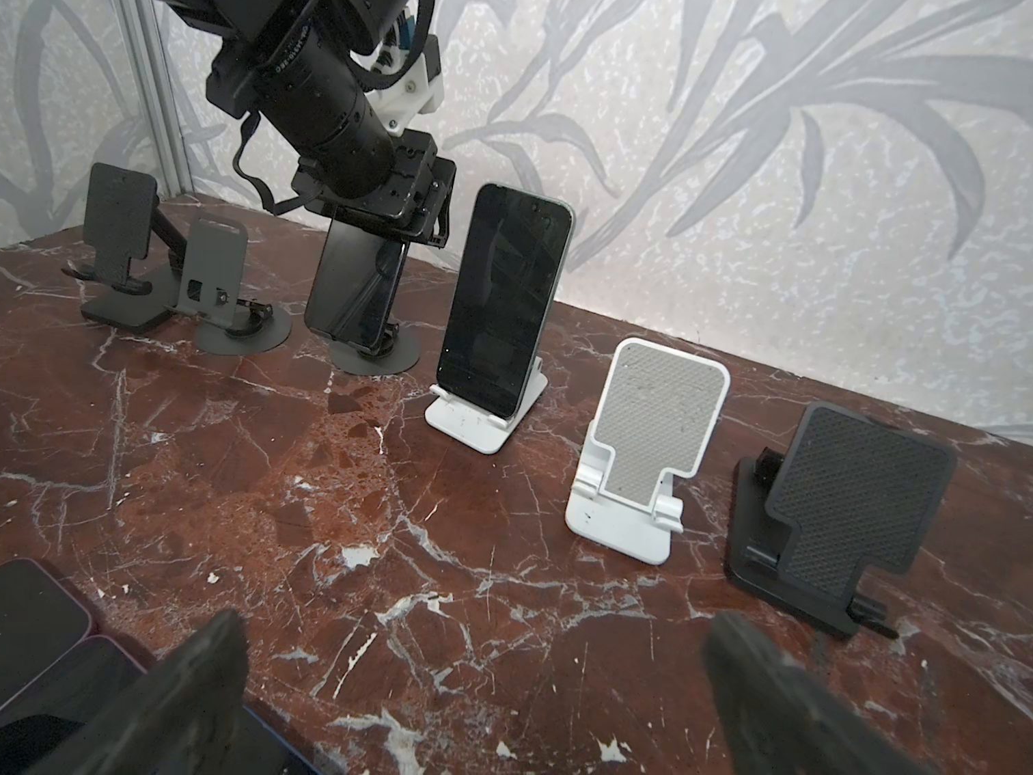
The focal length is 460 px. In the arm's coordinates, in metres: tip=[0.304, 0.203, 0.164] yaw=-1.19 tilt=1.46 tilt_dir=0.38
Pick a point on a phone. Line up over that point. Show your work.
Phone: at (354, 288)
Going straight down, the gripper lands: below the picture
Gap right in the picture ≈ -0.097 m
Gap up in the picture ≈ 0.298 m
Picture right, in the arm's axes = (cos(yaw), sin(yaw)) = (cos(-1.19), sin(-1.19)) = (0.372, -0.928)
Picture up, in the arm's axes = (-sin(yaw), cos(yaw)) = (0.928, 0.372)
Move = gap right × picture right + gap up × picture up = -0.097 × (0.372, -0.928) + 0.298 × (0.928, 0.372) = (0.240, 0.201) m
Goal = tip + move = (0.304, 0.203) + (0.240, 0.201) = (0.544, 0.404) m
Length of the move = √(0.240² + 0.201²) = 0.313 m
Lined up before the move (within 0.02 m)? 0.313 ≥ 0.02, so no
